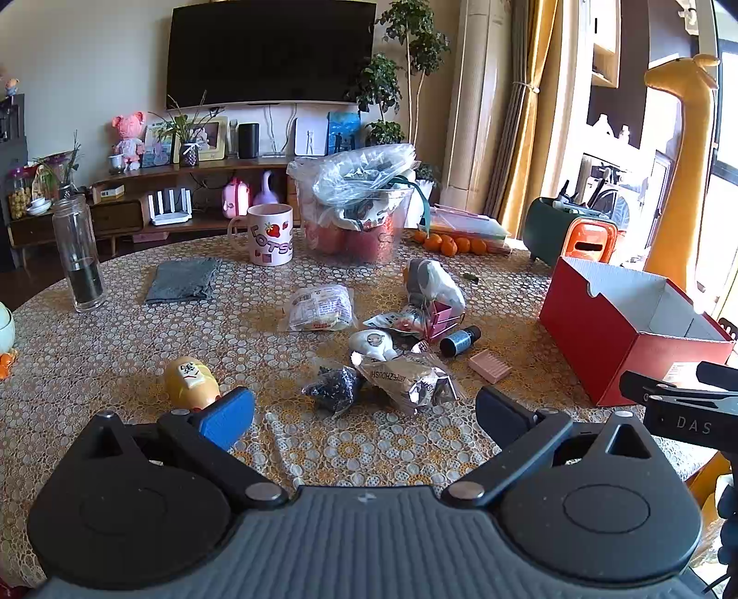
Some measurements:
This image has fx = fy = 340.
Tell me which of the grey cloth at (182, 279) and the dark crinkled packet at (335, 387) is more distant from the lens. grey cloth
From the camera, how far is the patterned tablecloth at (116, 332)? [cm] 38.6
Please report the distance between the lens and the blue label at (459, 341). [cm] 40.2
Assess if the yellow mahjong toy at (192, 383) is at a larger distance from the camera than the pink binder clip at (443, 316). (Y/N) N
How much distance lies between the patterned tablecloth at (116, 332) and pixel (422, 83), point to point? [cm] 199.3
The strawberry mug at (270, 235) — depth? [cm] 56.0
